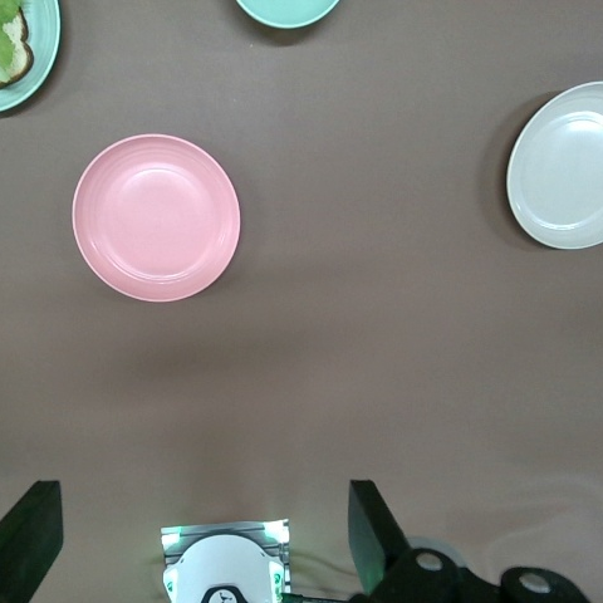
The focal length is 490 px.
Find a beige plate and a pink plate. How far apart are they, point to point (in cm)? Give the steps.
Beige plate: pixel (575, 165), depth ≈ 59.9 cm
Pink plate: pixel (157, 217), depth ≈ 60.0 cm
Offset in the image plane ≈ 52.3 cm
Depth offset = 60.0 − 59.9 = 0.1 cm
Straight-line distance = √(offset in the image plane² + depth offset²) = √(52.3² + 0.1²) = 52.3 cm
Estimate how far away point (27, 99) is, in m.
0.554
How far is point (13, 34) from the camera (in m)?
0.518
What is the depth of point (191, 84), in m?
0.560
